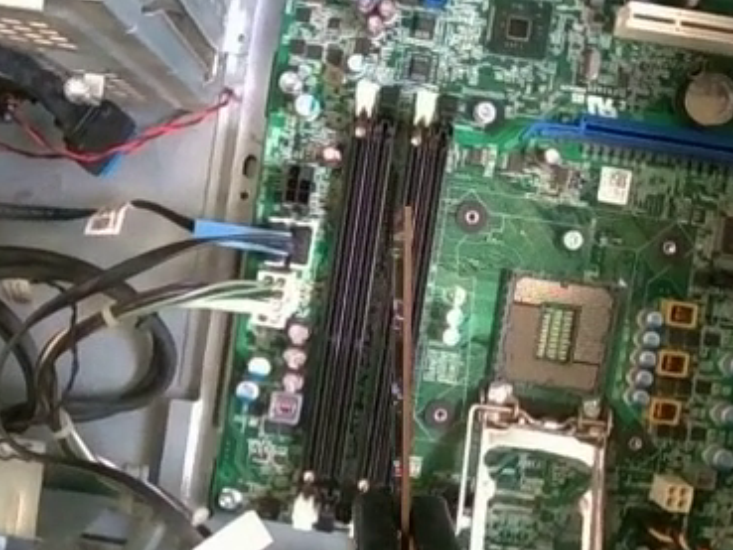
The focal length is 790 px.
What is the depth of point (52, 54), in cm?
21.6
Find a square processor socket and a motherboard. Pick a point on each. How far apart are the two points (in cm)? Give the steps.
Square processor socket: pixel (557, 324), depth ≈ 29.6 cm
Motherboard: pixel (618, 130), depth ≈ 28.2 cm
Difference in the image plane ≈ 7.3 cm
Depth difference = 29.6 - 28.2 = 1.4 cm
Distance = √(difference in the image plane² + depth difference²) = √(7.3² + 1.4²) = 7.4 cm
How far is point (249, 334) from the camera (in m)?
0.296
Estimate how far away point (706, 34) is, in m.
0.276
